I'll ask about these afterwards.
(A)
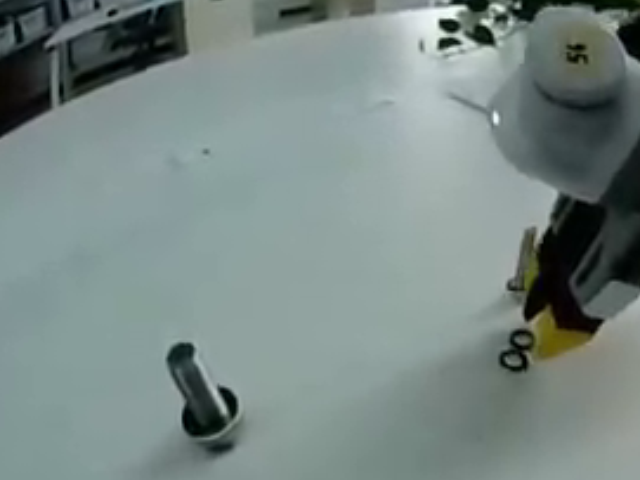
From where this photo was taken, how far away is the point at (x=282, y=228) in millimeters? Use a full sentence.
The estimated depth of the point at (x=282, y=228) from the camera is 447 millimeters.

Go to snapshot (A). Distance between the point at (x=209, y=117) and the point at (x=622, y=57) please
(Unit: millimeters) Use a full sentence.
In the real scene, the point at (x=209, y=117) and the point at (x=622, y=57) are separated by 626 millimeters, point to point.

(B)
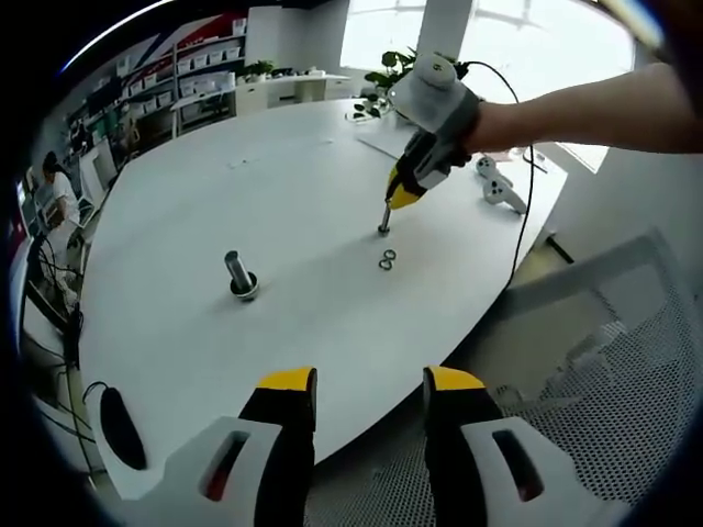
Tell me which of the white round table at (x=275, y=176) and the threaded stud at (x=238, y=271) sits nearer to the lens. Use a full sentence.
Between the threaded stud at (x=238, y=271) and the white round table at (x=275, y=176), the nearer to the camera turns out to be the threaded stud.

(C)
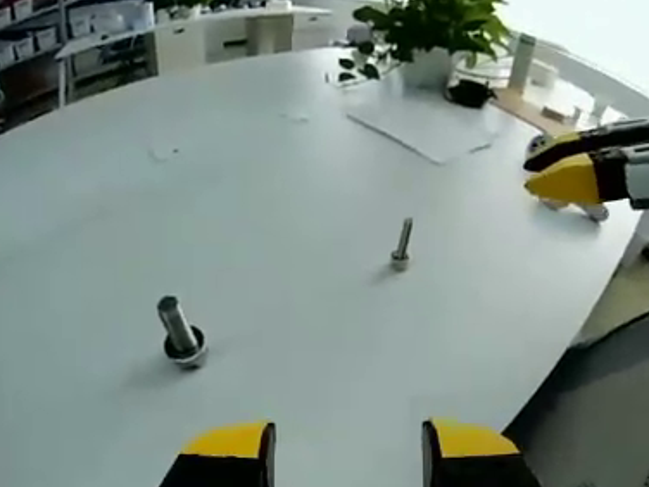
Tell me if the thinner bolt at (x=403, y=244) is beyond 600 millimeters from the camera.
no

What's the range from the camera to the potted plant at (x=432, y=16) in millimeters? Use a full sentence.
From the look of it, the potted plant at (x=432, y=16) is 748 millimeters from the camera.

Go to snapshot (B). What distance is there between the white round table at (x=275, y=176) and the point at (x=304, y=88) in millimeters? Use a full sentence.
The distance separating the white round table at (x=275, y=176) and the point at (x=304, y=88) is roughly 3320 millimeters.

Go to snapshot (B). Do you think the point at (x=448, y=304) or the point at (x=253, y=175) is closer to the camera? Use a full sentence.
Between the point at (x=253, y=175) and the point at (x=448, y=304), the nearer to the camera turns out to be the point at (x=448, y=304).

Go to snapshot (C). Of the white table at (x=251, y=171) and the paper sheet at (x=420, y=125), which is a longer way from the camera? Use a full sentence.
Out of the white table at (x=251, y=171) and the paper sheet at (x=420, y=125), the one further from the camera is the paper sheet.

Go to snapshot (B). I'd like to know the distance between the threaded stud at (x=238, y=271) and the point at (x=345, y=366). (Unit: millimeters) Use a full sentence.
The estimated distance from the point at (x=345, y=366) to the threaded stud at (x=238, y=271) is 155 millimeters.

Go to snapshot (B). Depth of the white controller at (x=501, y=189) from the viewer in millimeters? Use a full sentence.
The white controller at (x=501, y=189) sits 476 millimeters from the camera.

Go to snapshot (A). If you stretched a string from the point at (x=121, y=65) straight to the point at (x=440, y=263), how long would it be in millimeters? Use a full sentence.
In the real scene, the point at (x=121, y=65) and the point at (x=440, y=263) are separated by 4479 millimeters, point to point.

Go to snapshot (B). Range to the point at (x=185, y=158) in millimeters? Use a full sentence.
The distance from the camera to the point at (x=185, y=158) is 505 millimeters.

